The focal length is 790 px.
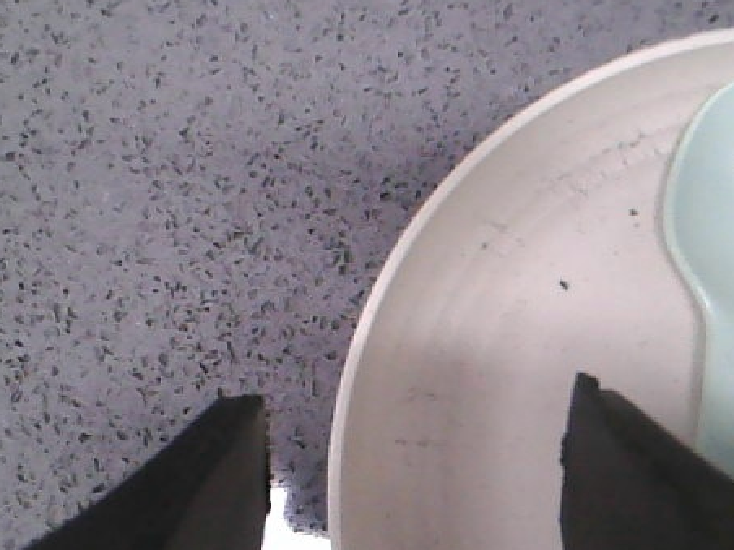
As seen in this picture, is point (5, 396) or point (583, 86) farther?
point (5, 396)

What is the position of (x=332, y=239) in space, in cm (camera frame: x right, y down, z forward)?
(-0.9, -0.9, 20.4)

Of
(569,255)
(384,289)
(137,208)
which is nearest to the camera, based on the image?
(384,289)

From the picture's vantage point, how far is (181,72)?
218 millimetres

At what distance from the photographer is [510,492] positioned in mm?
186

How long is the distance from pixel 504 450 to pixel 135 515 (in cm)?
12.0

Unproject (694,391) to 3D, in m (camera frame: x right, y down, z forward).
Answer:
(0.077, 0.028, 0.186)

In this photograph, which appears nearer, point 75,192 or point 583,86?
point 583,86

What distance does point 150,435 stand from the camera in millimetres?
204

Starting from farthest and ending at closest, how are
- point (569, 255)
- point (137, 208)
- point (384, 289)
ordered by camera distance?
point (137, 208), point (569, 255), point (384, 289)

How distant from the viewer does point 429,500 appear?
0.184 metres

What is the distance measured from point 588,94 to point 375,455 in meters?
0.094

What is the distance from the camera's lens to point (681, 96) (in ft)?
0.603

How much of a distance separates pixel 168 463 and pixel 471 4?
0.155 metres

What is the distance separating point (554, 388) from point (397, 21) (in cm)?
10.4

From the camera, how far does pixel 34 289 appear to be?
0.704 ft

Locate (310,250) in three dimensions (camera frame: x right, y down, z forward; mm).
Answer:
(-14, -6, 205)

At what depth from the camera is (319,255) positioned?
0.669 feet

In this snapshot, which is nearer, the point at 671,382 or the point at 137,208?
the point at 671,382

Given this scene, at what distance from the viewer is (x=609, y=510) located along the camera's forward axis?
0.331 feet

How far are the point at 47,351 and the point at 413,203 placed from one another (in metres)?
0.101

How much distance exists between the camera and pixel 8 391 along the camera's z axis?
21.1 centimetres
